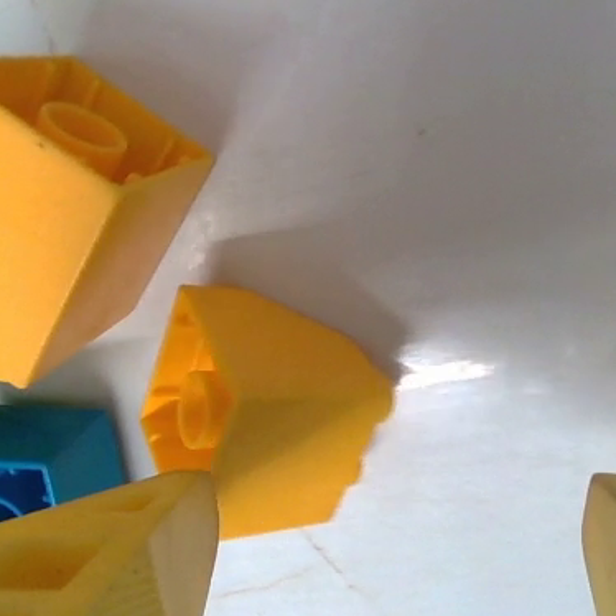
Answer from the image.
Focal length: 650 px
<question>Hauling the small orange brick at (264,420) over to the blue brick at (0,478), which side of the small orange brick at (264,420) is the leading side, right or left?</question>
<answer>left</answer>
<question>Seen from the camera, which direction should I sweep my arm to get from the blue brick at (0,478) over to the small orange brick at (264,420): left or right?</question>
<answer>right</answer>
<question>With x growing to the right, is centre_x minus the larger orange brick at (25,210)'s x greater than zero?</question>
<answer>yes</answer>
